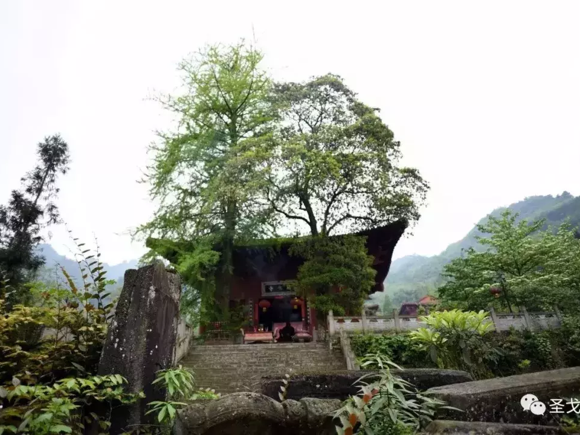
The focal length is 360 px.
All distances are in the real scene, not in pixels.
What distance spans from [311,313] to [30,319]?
47.9ft

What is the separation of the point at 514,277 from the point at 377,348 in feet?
22.7

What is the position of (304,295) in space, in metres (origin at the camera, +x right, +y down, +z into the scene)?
(0.57, 3.10, 14.28)

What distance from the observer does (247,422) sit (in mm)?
2238

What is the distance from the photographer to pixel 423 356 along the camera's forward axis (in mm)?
10593

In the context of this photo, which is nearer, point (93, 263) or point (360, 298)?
point (93, 263)

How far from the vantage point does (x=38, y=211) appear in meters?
13.8

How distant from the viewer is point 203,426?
214cm

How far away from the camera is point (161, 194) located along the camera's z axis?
1504cm

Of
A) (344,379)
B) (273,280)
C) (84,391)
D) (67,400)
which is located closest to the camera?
(67,400)

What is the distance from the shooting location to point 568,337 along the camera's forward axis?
9.96 meters

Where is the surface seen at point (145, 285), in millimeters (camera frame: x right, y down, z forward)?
(-1401, 656, 3416)

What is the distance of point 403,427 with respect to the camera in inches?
84.3

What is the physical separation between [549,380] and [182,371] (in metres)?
3.18

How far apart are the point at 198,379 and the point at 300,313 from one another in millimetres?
13475

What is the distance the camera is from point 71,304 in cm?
342

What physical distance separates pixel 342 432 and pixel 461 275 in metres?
16.0

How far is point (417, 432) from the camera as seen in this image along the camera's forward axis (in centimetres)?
224

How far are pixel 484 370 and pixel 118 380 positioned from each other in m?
6.57

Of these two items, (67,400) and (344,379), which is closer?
(67,400)

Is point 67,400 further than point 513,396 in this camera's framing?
No

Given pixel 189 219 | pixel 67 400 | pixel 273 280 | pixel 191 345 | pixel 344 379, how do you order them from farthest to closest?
pixel 273 280 → pixel 189 219 → pixel 191 345 → pixel 344 379 → pixel 67 400

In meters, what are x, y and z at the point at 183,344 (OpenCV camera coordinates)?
(-3.42, 4.05, 11.36)
